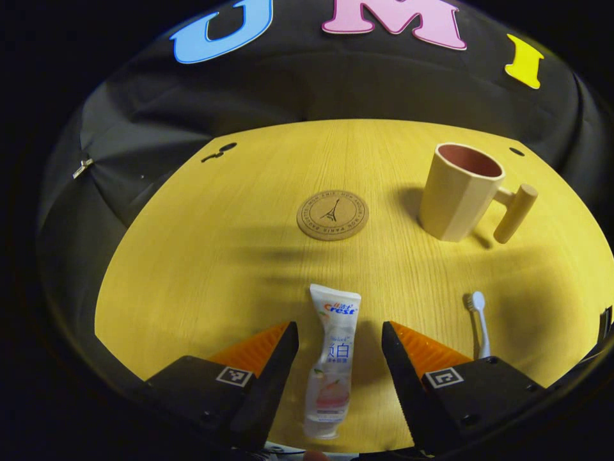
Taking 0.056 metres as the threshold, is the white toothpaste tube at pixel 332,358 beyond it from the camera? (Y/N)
Y
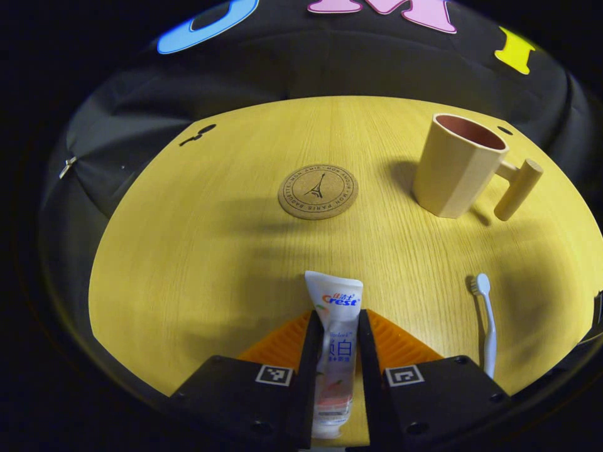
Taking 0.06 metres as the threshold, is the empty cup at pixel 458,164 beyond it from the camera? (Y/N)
Y
